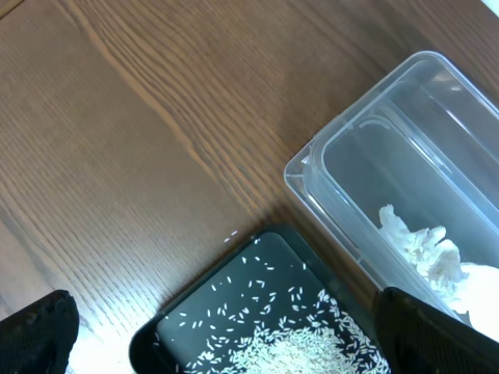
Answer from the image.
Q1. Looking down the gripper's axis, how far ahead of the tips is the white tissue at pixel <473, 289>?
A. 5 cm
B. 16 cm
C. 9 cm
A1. B. 16 cm

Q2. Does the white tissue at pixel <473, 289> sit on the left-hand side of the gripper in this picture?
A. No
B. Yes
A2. A. No

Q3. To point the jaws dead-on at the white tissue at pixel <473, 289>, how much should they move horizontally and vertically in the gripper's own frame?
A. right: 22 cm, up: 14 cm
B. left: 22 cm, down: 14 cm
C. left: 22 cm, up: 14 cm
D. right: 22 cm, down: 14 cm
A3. D. right: 22 cm, down: 14 cm

